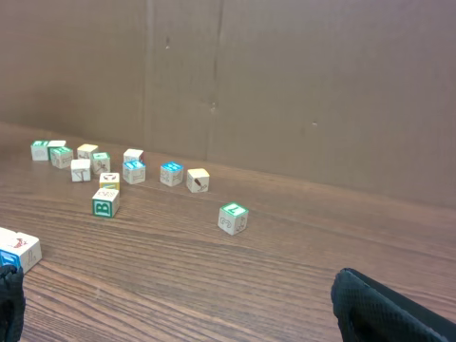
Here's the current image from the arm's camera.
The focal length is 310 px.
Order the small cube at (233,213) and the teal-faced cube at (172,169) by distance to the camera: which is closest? The small cube
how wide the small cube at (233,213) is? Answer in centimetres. Approximately 3.9 centimetres
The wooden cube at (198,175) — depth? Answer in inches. Approximately 20.5 inches
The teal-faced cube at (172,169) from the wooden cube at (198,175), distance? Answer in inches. Approximately 1.8 inches
